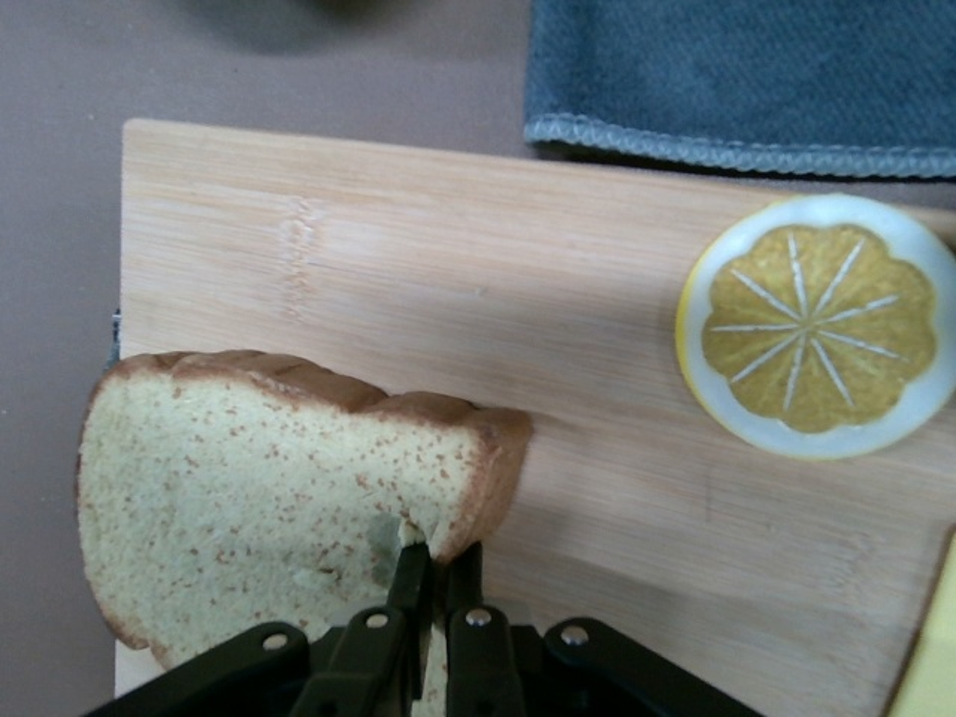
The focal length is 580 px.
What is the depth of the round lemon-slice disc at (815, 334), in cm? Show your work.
Actual size ≈ 5.8 cm
Endpoints: (815, 196), (815, 457)
Size in pixels = 457 - 196 = 261 px
Depth = focal length · actual size / size in pixels = 580 · 5.8 / 261 = 12.9 cm
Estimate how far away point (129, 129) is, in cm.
18.0
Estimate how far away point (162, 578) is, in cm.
17.9
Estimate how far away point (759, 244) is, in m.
0.128
